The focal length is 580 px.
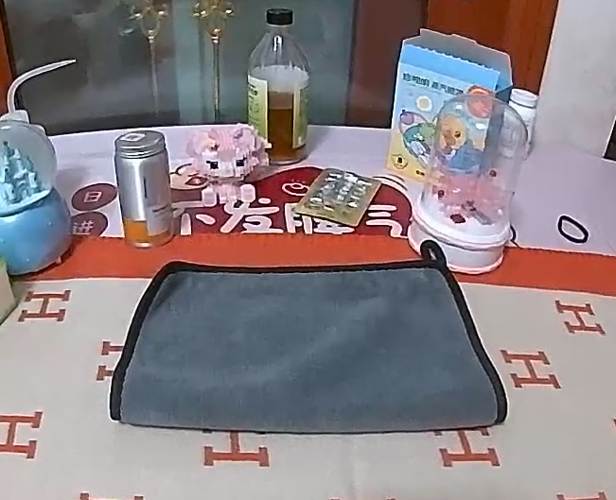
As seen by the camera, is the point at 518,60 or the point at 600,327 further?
the point at 518,60

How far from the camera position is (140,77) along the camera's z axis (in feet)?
2.81

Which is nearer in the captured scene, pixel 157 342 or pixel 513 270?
pixel 157 342

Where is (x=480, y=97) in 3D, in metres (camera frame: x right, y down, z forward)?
(0.167, -0.156, 0.545)

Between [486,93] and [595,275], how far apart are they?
23.6 centimetres

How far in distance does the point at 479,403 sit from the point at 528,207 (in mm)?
380

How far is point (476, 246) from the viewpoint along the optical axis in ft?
1.86

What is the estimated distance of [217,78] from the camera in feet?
2.86

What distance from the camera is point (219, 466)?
38.1cm

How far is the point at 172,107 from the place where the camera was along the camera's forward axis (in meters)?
0.90

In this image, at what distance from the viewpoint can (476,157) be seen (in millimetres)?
533

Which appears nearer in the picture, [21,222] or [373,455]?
[373,455]

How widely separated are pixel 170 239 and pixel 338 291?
0.19 metres

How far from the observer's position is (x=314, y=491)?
0.37 m

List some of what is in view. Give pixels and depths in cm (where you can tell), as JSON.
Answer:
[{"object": "bottle", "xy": [277, 98], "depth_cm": 68.8}, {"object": "metal can", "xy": [144, 188], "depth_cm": 55.0}, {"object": "domed toy", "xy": [466, 188], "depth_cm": 55.4}, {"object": "snow globe", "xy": [18, 208], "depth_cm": 51.1}, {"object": "hair tie", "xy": [574, 229]}, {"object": "blue box", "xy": [438, 93]}]

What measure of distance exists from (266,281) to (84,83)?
523mm

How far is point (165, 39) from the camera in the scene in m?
0.82

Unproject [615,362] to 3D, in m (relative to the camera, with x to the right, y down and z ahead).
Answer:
(0.299, 0.090, 0.503)
